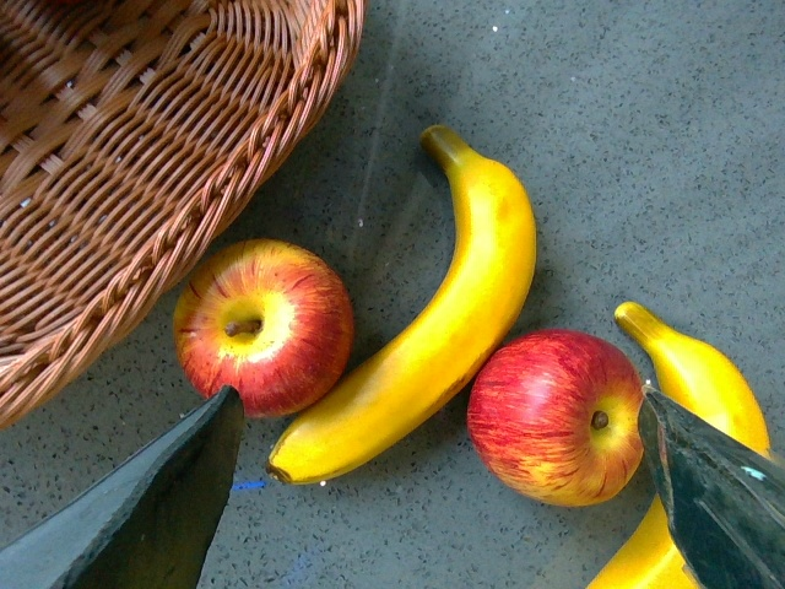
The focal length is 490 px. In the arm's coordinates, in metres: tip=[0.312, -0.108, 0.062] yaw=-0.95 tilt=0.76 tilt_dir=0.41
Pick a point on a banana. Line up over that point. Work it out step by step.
Banana: pixel (380, 401)
Where the gripper would land: (355, 404)
Gap right in the picture ≈ 0.011 m
Gap up in the picture ≈ 0.002 m
Picture right, in the arm's axes = (cos(yaw), sin(yaw)) = (cos(-0.95), sin(-0.95)) = (0.582, -0.813)
Picture up, in the arm's axes = (-sin(yaw), cos(yaw)) = (0.813, 0.582)
Move = gap right * picture right + gap up * picture up = 0.011 * (0.582, -0.813) + 0.002 * (0.813, 0.582) = (0.008, -0.008) m
New position = tip + move = (0.312, -0.108) + (0.008, -0.008) = (0.320, -0.116) m
Length of the move = sqrt(0.008^2 + (-0.008)^2) = 0.011 m
Lined up already (within 0.02 m)? 0.011 < 0.02, so yes
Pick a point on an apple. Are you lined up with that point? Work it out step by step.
Apple: pixel (557, 395)
Where the gripper would land: (355, 404)
Gap right in the picture ≈ 0.072 m
Gap up in the picture ≈ 0.005 m
Picture right, in the arm's axes = (cos(yaw), sin(yaw)) = (cos(-0.95), sin(-0.95)) = (0.582, -0.813)
Picture up, in the arm's axes = (-sin(yaw), cos(yaw)) = (0.813, 0.582)
Move = gap right * picture right + gap up * picture up = 0.072 * (0.582, -0.813) + 0.005 * (0.813, 0.582) = (0.046, -0.056) m
New position = tip + move = (0.312, -0.108) + (0.046, -0.056) = (0.358, -0.164) m
Length of the move = sqrt(0.046^2 + (-0.056)^2) = 0.072 m
Lined up (within 0.02 m)? 0.072 >= 0.02, so no
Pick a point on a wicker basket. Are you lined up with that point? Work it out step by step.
Wicker basket: pixel (151, 113)
Where the gripper would land: (355, 404)
Gap right in the picture ≈ -0.104 m
Gap up in the picture ≈ 0.141 m
Picture right, in the arm's axes = (cos(yaw), sin(yaw)) = (cos(-0.95), sin(-0.95)) = (0.582, -0.813)
Picture up, in the arm's axes = (-sin(yaw), cos(yaw)) = (0.813, 0.582)
Move = gap right * picture right + gap up * picture up = -0.104 * (0.582, -0.813) + 0.141 * (0.813, 0.582) = (0.054, 0.167) m
New position = tip + move = (0.312, -0.108) + (0.054, 0.167) = (0.366, 0.059) m
Length of the move = sqrt(0.054^2 + 0.167^2) = 0.176 m
Lined up (within 0.02 m)? 0.176 >= 0.02, so no
